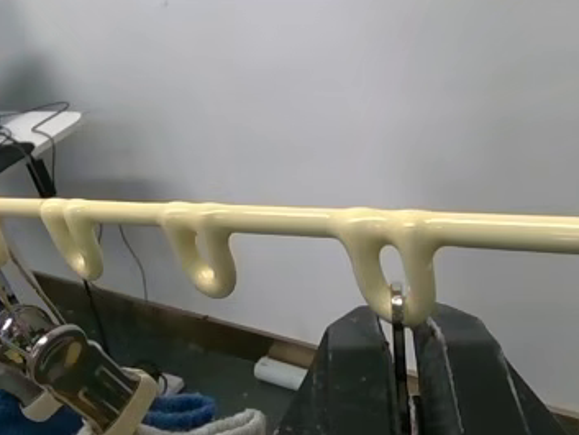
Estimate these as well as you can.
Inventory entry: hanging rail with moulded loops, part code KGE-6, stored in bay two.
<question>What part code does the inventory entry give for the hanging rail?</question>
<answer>KGE-6</answer>
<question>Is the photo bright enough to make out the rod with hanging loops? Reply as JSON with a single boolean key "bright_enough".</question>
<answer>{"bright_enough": true}</answer>
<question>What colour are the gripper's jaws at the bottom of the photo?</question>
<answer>Black or dark grey</answer>
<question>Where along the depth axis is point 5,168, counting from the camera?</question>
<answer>~38.7 inches.</answer>
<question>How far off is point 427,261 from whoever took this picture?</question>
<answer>~3.6 inches.</answer>
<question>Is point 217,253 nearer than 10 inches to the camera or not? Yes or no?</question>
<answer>Yes.</answer>
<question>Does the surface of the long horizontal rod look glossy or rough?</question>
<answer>Glossy</answer>
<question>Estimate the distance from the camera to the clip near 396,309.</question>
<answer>~3.7 inches.</answer>
